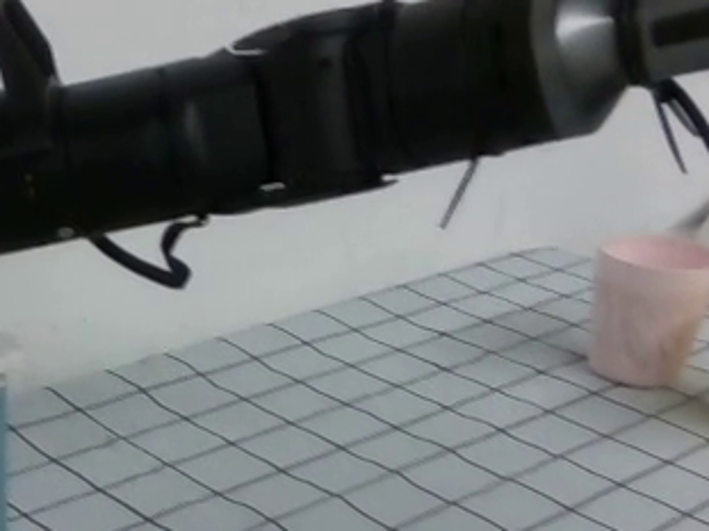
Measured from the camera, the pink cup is 96.0 cm away.
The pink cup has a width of 7.4 cm.
